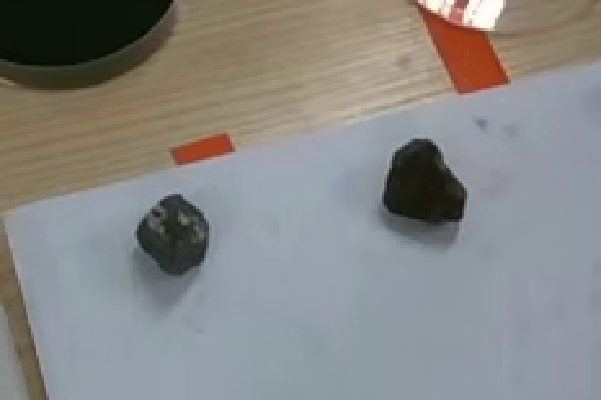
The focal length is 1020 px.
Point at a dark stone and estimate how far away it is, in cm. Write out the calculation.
Pixel: (421, 187)
Edge pixels: (425, 140), (425, 220)
Size in the image = 220 - 140 = 80 px
True size ~ 2.5 cm
Distance from the camera = focal length * true size / size in the image = 1020 * 2.5 / 80 = 31.9 cm
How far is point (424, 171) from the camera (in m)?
0.317
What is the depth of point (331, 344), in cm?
31.0
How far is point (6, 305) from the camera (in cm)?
30.5
